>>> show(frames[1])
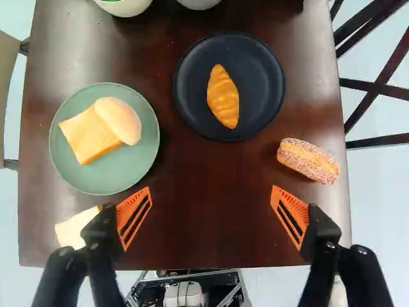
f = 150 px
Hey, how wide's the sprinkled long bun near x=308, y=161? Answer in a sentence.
The sprinkled long bun near x=308, y=161 measures 0.062 meters across.
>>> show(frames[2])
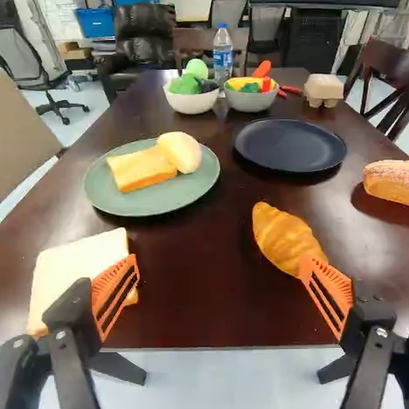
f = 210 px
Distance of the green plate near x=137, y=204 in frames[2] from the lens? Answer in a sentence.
Relative to the camera, the green plate near x=137, y=204 in frames[2] sits at a depth of 0.355 meters.
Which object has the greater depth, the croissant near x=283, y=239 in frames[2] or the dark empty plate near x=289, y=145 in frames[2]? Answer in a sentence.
Of the croissant near x=283, y=239 in frames[2] and the dark empty plate near x=289, y=145 in frames[2], the camera is farther from the dark empty plate.
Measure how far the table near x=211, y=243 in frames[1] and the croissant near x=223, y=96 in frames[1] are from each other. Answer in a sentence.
From the table near x=211, y=243 in frames[1] to the croissant near x=223, y=96 in frames[1] it is 0.327 meters.
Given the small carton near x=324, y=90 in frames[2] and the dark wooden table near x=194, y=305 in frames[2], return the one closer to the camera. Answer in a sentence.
Between the small carton near x=324, y=90 in frames[2] and the dark wooden table near x=194, y=305 in frames[2], the one more in the foreground is the dark wooden table.
